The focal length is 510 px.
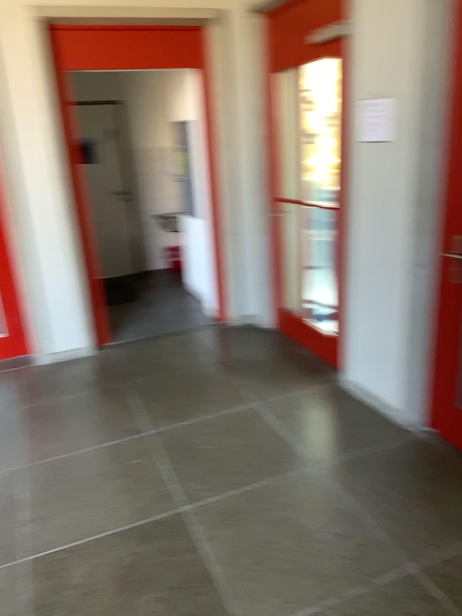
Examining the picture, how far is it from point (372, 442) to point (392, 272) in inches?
35.0

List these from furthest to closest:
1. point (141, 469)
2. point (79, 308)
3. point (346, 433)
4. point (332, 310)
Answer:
point (79, 308) → point (332, 310) → point (346, 433) → point (141, 469)

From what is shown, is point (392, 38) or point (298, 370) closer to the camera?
point (392, 38)

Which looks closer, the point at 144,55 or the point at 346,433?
the point at 346,433

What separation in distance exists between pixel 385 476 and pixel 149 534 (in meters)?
1.10

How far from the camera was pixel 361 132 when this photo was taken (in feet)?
8.44

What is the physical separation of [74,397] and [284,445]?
4.78 feet

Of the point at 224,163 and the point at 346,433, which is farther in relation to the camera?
the point at 224,163

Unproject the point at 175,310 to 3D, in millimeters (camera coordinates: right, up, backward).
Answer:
(-519, -88, -4879)

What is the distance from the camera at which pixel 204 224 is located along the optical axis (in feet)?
14.1

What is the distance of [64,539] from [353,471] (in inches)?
52.3

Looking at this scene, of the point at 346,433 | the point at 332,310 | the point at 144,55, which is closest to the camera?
the point at 346,433

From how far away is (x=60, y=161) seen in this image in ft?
12.2

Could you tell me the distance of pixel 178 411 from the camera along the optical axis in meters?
3.09

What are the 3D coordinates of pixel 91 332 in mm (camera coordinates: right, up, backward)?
(-1121, -250, -4129)

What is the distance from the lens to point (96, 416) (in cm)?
308

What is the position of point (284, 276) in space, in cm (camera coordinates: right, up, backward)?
(40, 18, -381)

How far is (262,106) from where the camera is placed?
3.61 metres

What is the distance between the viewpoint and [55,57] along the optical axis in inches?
141

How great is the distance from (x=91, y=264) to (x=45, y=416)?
142cm

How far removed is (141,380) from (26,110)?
6.62 ft

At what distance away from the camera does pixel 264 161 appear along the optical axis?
3727 mm

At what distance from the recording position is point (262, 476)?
244 cm
